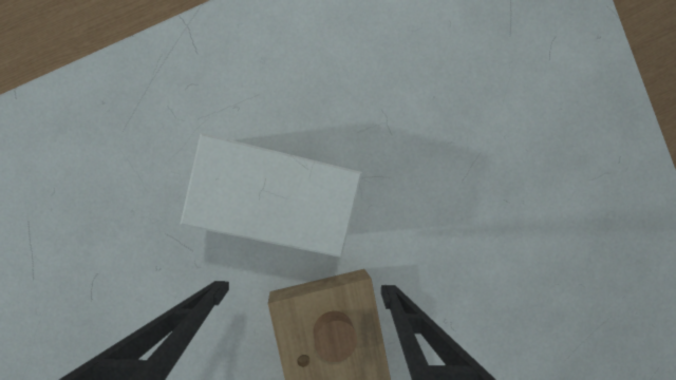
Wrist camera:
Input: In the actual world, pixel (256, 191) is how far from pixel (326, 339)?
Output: Approx. 91 mm
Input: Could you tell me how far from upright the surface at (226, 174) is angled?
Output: Approx. 90 degrees
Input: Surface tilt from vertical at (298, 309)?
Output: Approx. 90 degrees
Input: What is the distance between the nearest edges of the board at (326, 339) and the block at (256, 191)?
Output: Approx. 26 mm
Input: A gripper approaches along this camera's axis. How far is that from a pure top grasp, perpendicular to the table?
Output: Approx. 9 degrees
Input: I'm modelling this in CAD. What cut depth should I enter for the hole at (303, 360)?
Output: Approx. 5 mm
